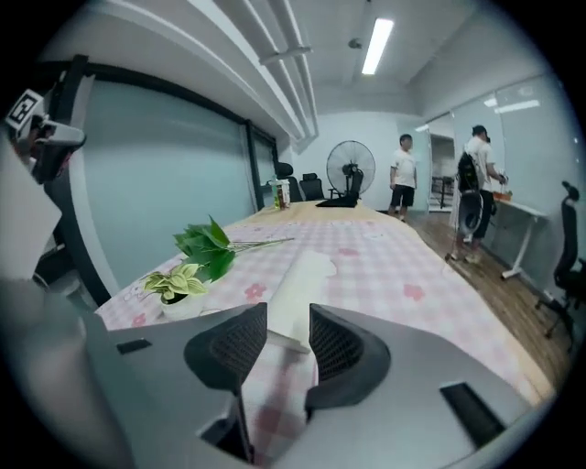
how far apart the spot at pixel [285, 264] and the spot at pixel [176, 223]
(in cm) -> Roughly 88.5cm in a straight line.
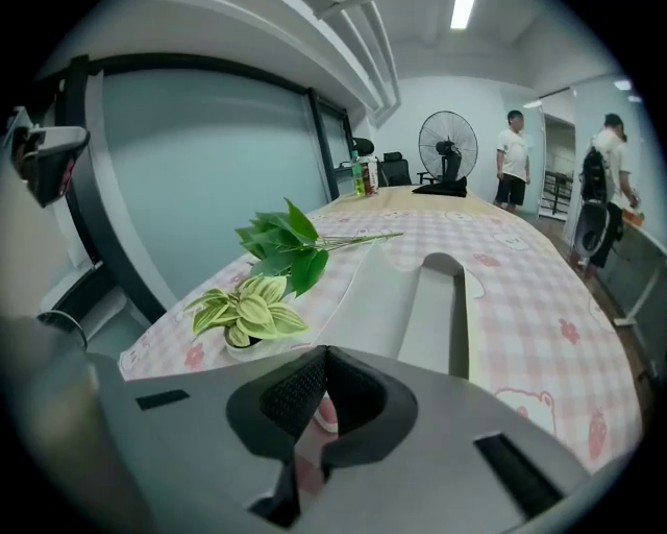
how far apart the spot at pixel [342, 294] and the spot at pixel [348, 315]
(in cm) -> Roughly 3.5cm in a straight line.
